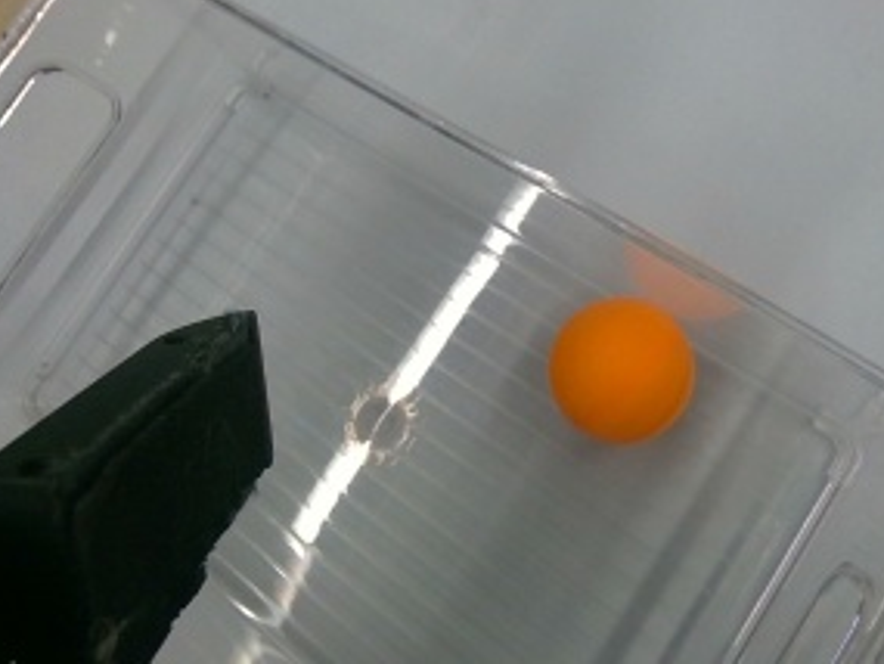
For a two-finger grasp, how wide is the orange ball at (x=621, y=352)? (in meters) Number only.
0.039

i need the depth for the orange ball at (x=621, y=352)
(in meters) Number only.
0.178

